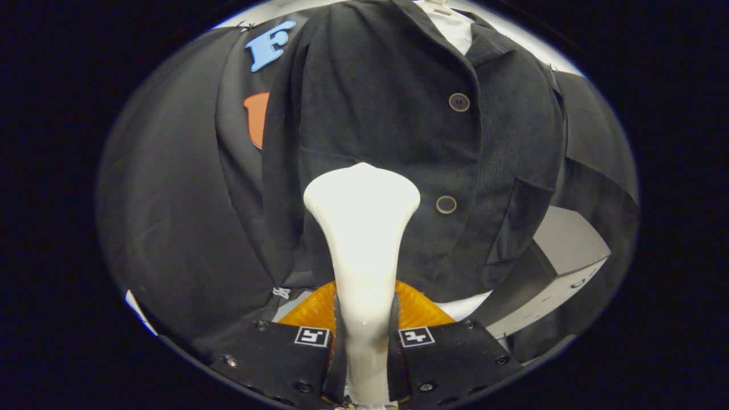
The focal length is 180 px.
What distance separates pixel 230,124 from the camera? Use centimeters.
around 53.1 centimeters
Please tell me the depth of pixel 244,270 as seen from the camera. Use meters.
around 0.813 meters
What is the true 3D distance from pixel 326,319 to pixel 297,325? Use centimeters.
around 1.7 centimeters
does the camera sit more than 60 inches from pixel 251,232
nope
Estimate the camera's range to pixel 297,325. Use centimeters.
around 7.1 centimeters
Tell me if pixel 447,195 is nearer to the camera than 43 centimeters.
yep
